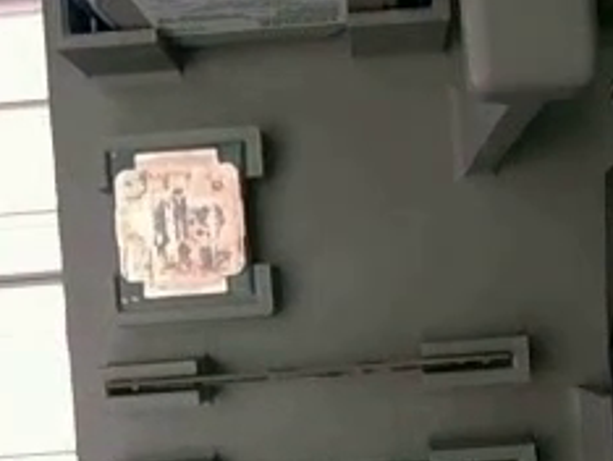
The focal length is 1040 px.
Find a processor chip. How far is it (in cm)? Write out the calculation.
Position in the image: (176, 197)
Edge pixels: (175, 149), (186, 293)
Span in the image = sqrt((186 - 175)^2 + (293 - 149)^2) = 144 px
Actual span ≈ 4.9 cm
Depth = focal length * actual span / span in the image = 1040 * 4.9 / 144 = 35.4 cm
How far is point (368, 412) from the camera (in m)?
0.36
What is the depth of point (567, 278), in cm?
36.1
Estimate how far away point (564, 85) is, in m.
0.23
